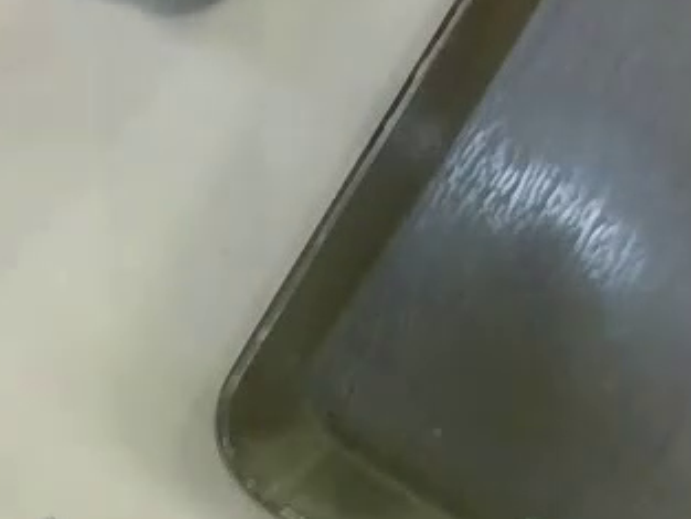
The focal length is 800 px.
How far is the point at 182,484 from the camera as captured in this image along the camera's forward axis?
0.830ft

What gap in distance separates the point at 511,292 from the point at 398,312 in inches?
1.33

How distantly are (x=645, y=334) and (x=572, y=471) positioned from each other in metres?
0.048

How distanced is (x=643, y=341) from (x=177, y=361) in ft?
0.471

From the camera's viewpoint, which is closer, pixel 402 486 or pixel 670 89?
pixel 670 89

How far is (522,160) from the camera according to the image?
0.224 m

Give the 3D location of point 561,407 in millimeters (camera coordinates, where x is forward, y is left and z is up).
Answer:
(234, -66, -44)

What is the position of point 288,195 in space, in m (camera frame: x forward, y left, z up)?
(0.234, 0.017, 0.019)

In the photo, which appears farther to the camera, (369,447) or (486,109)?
(369,447)

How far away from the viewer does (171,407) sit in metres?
0.249

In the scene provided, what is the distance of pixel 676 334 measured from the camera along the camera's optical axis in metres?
0.227

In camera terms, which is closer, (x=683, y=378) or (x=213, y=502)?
(x=683, y=378)

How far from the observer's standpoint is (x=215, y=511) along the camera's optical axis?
25.3cm

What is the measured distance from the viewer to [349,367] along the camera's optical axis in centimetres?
23.9

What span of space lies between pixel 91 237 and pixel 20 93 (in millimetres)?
53

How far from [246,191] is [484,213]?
7.0 centimetres

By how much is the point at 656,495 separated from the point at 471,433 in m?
0.065

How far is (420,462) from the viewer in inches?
9.55

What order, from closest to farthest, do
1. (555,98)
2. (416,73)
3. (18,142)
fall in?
1. (416,73)
2. (555,98)
3. (18,142)

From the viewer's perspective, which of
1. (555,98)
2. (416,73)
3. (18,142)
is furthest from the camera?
(18,142)

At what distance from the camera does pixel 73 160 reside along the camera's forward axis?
0.240 meters

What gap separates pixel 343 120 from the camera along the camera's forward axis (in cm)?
22.9

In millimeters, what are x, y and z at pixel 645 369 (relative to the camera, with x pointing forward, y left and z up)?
(229, -91, -32)
